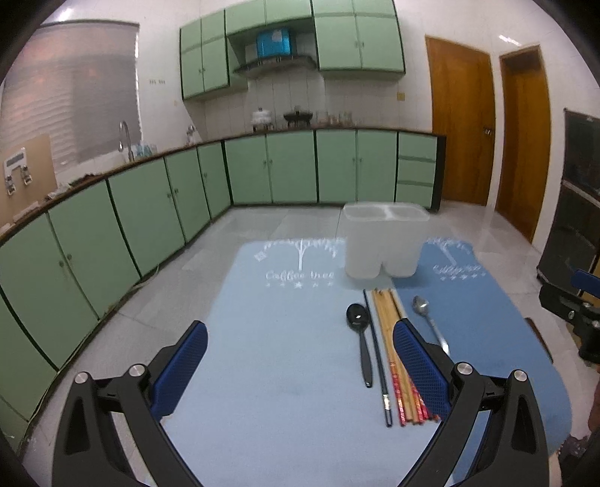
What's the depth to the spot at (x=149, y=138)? About 164.7 cm from the camera.
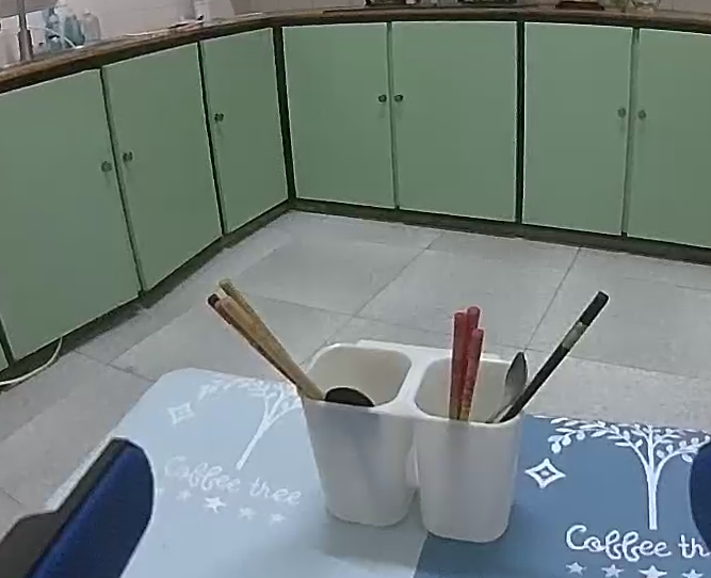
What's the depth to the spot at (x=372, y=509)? About 47.0 cm from the camera.
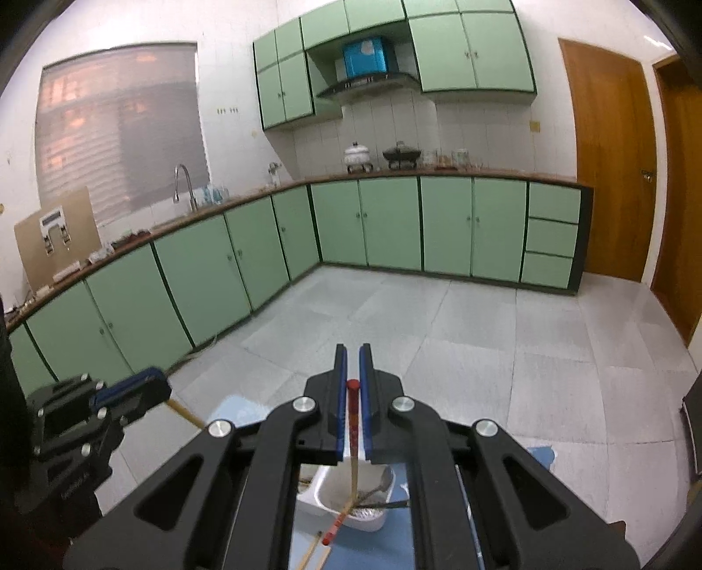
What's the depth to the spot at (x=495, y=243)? About 159.6 cm from the camera.
